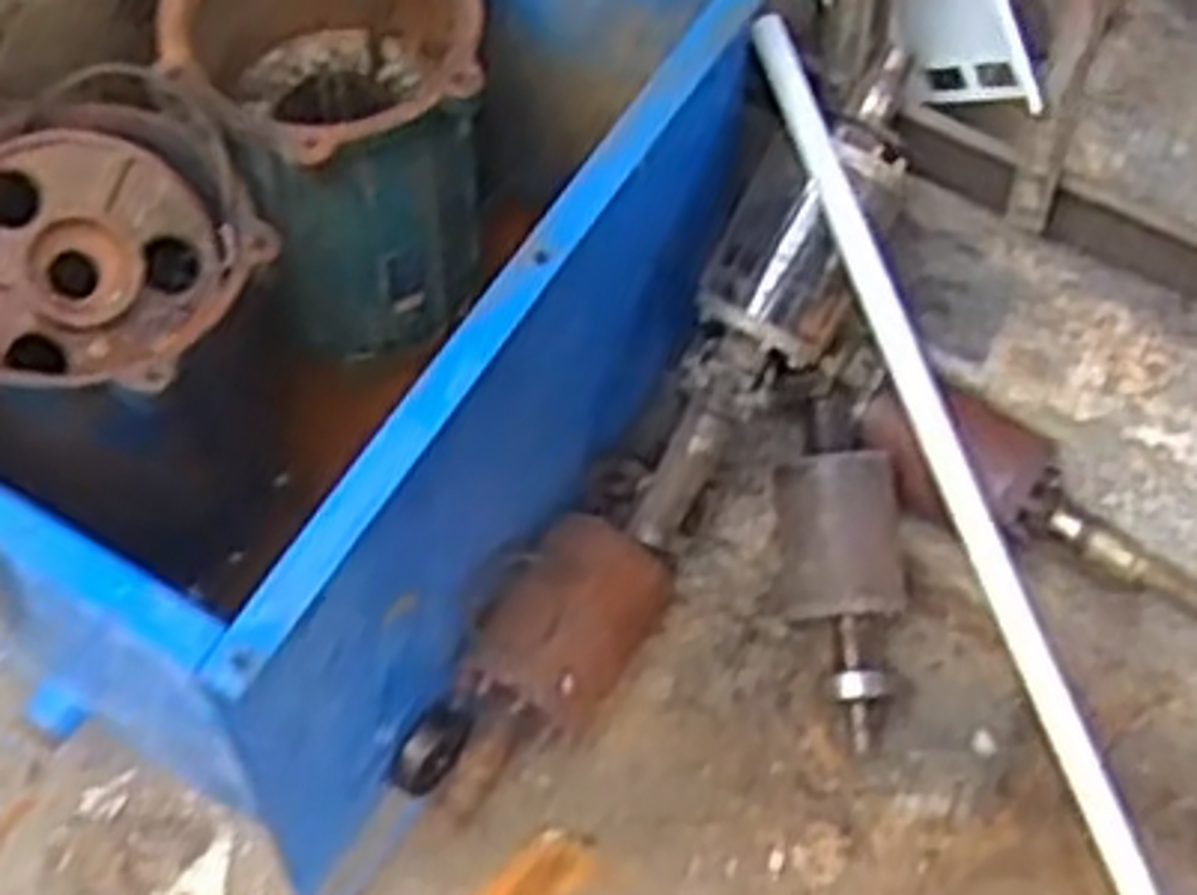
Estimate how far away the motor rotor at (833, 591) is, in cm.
95.7
